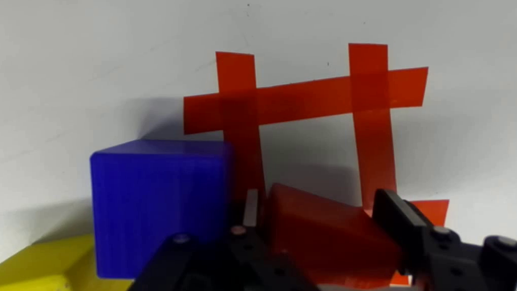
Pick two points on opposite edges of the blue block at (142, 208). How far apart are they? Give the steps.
Actual size: about 5.1 cm
Edges: (93, 211), (228, 204)
Apparent size = sqrt((228 - 93)^2 + (211 - 204)^2) = 135 px
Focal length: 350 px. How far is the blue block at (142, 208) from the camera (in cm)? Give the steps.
Distance = focal length * actual size / apparent size = 350 * 5.1 / 135 = 13.2 cm
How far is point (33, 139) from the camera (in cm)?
17.5
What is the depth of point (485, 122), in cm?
17.1
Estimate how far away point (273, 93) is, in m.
0.169
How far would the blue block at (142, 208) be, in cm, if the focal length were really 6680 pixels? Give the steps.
Distance = focal length * actual size / apparent size = 6680 * 5.1 / 135 = 252.4 cm
